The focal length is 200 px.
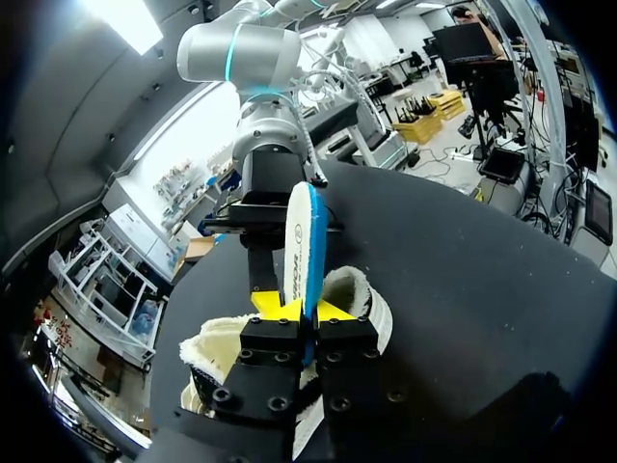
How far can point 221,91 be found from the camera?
3.48m

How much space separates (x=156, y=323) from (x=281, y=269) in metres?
3.27

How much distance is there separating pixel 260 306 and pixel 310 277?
0.06 m

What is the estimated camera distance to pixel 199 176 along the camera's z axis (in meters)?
4.05

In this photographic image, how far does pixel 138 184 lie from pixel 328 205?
5.33 meters

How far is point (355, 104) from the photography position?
1131 mm

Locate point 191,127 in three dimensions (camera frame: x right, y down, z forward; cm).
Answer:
(-264.1, -218.1, 357.9)

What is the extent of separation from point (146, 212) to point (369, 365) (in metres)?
4.93

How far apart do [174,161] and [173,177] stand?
384mm

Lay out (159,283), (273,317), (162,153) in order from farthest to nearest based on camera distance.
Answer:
(162,153) > (159,283) > (273,317)

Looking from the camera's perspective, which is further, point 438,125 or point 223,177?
point 223,177

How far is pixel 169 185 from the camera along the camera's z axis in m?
3.86

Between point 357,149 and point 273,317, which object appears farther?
point 357,149

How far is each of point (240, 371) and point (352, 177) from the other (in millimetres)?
368

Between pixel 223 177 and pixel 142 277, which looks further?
pixel 223 177

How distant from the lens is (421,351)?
0.12m

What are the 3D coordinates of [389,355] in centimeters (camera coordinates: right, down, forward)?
(6.3, 10.2, 12.8)

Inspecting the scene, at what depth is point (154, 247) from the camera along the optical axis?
321.6 cm

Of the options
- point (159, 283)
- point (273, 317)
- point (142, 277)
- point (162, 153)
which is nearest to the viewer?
point (273, 317)

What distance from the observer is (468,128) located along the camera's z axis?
95.7 cm

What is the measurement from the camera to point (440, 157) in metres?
1.44

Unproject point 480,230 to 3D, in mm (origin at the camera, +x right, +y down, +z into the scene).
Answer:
(166, 4, 147)

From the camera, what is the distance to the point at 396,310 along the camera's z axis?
0.506ft
